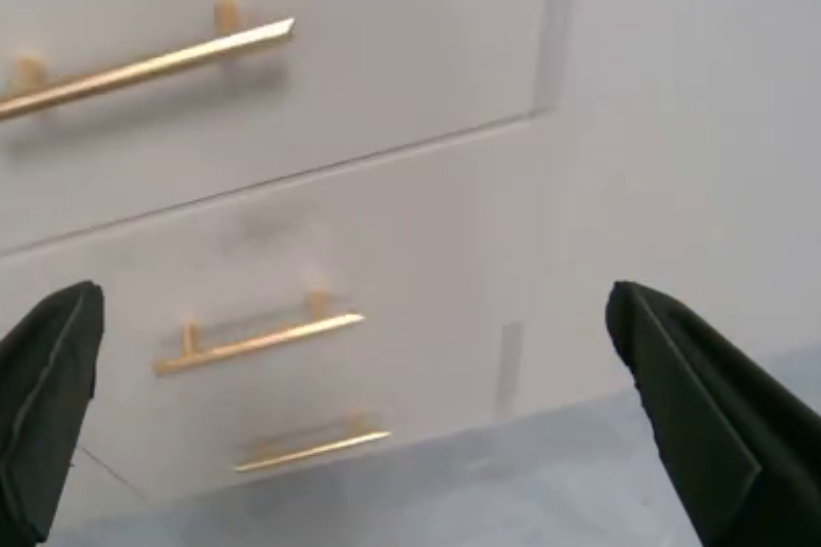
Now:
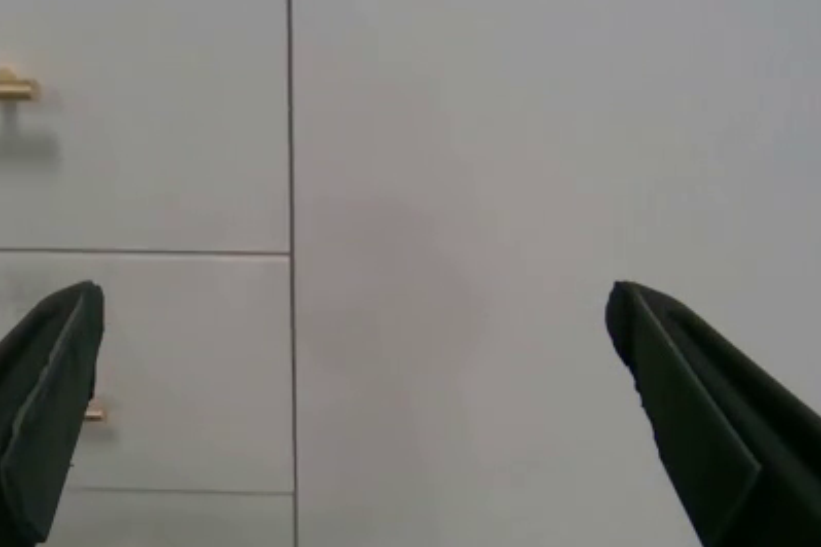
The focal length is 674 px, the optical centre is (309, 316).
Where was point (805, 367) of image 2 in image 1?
out of view
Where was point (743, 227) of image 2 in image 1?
out of view
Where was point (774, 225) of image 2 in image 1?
out of view
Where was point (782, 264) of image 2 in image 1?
out of view
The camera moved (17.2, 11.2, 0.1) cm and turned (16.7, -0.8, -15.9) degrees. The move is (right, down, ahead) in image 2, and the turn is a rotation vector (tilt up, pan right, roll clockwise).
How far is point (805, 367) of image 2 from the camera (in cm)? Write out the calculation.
Match in image 1: out of view, so can't triangulate
Depth by eye ~ 47.4 cm
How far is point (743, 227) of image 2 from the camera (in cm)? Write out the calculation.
Match in image 1: out of view, so can't triangulate
Depth by eye ~ 40.5 cm
